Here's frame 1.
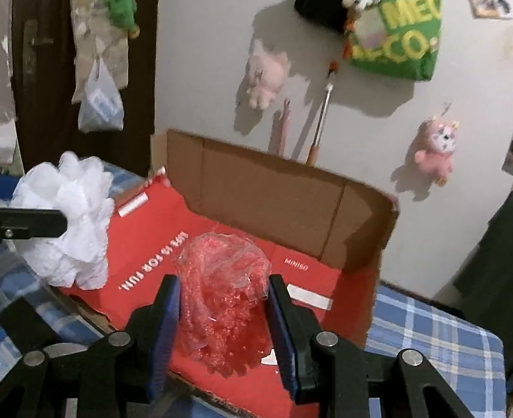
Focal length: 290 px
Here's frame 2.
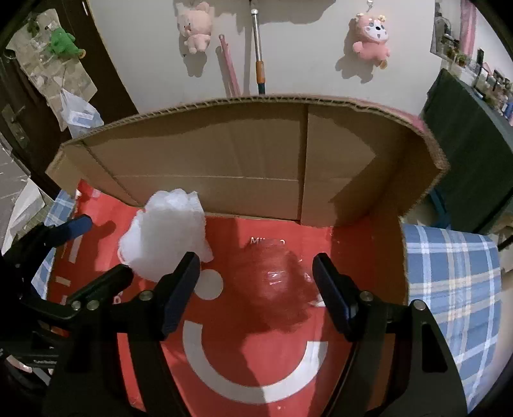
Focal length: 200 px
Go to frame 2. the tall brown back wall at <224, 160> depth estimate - 14.0 centimetres
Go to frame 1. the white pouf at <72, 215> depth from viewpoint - 15.1 centimetres
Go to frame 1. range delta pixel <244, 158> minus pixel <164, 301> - 30.7 centimetres
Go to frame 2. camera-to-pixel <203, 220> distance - 17.5 centimetres
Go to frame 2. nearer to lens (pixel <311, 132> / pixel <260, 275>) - Pixel <311, 132>
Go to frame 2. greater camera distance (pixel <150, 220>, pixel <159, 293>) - Pixel <150, 220>
